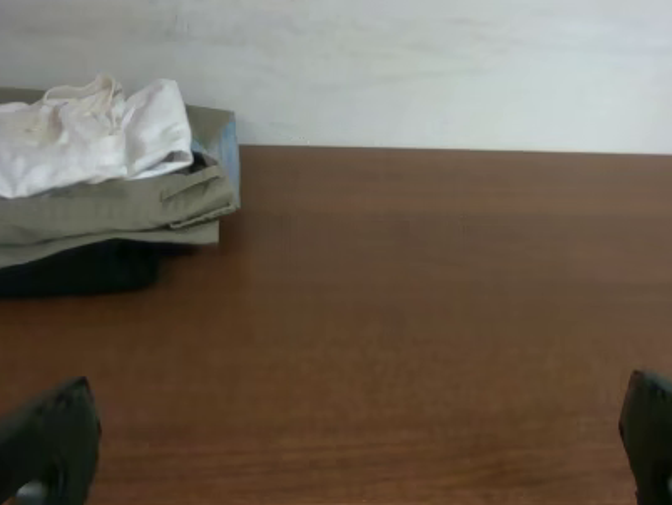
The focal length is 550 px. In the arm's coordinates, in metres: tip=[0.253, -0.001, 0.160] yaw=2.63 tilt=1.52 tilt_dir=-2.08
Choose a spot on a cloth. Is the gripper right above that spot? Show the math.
Cloth: at (15, 149)
Spot straight below the gripper: below the image
Gap right in the image: about -0.263 m
Gap up in the image: about 0.315 m
Image right, in the arm's axes = (cos(yaw), sin(yaw)) = (cos(2.63), sin(2.63)) = (-0.872, 0.490)
Image up, in the arm's axes = (-sin(yaw), cos(yaw)) = (-0.490, -0.872)
Move = gap right * image right + gap up * image up = -0.263 * (-0.872, 0.490) + 0.315 * (-0.490, -0.872) = (0.075, -0.404) m
Goal = tip + move = (0.253, -0.001) + (0.075, -0.404) = (0.328, -0.405) m
Length of the move = sqrt(0.075^2 + (-0.404)^2) = 0.411 m
Lined up (within 0.02 m)? 0.411 >= 0.02, so no
